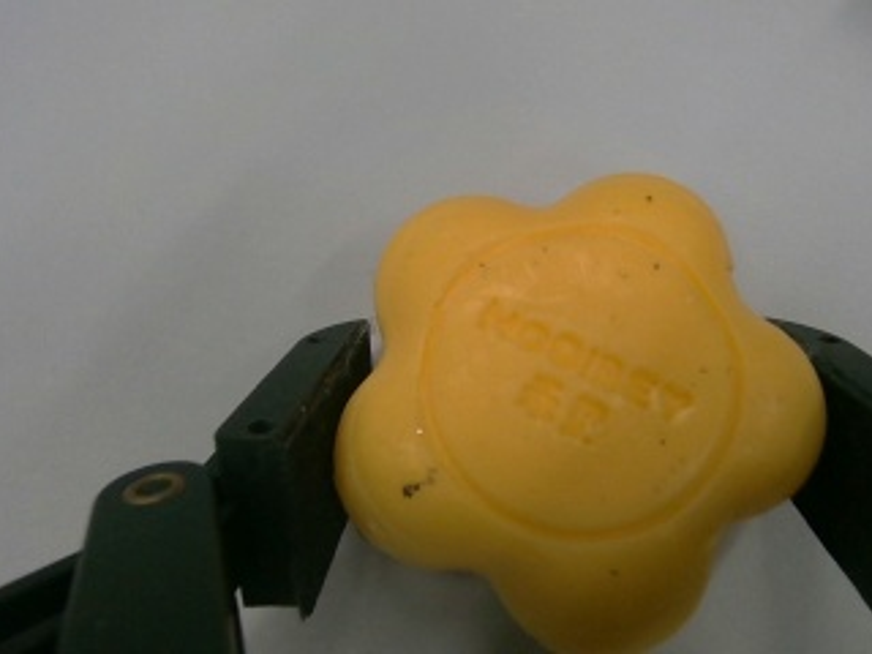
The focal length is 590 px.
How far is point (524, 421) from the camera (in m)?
0.07
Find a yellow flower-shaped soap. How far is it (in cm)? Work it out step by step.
Position in the image: (584, 415)
Opposite edges: (380, 278), (765, 505)
Apparent span = √((765 - 380)² + (505 - 278)²) = 447 px
Physical span ≈ 5.0 cm
Distance = focal length × physical span / apparent span = 590 × 5.0 / 447 = 6.6 cm
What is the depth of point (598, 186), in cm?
7.9
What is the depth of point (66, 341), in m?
0.11
